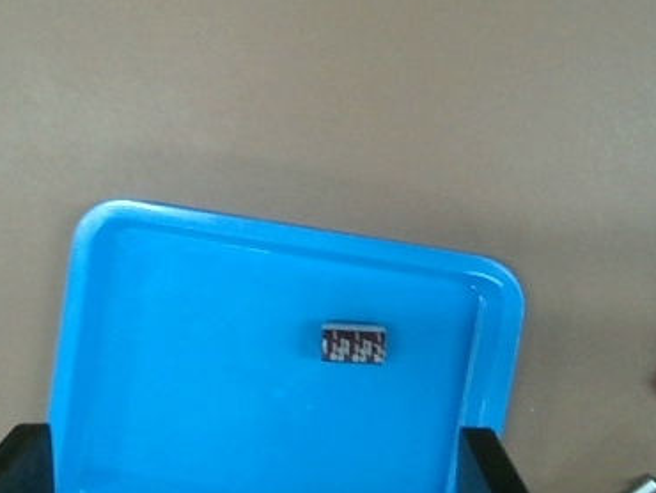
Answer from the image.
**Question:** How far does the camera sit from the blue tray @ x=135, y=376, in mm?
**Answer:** About 534 mm.

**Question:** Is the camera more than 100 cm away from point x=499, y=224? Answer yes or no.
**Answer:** no

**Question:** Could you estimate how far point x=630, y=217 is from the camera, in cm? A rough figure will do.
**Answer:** 54 cm.

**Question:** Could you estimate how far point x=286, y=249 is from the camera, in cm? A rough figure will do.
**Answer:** 52 cm.

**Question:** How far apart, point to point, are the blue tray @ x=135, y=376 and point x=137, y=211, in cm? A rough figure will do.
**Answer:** My estimate is 13 cm.

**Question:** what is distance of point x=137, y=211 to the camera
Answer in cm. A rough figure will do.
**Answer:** Approximately 50 cm.

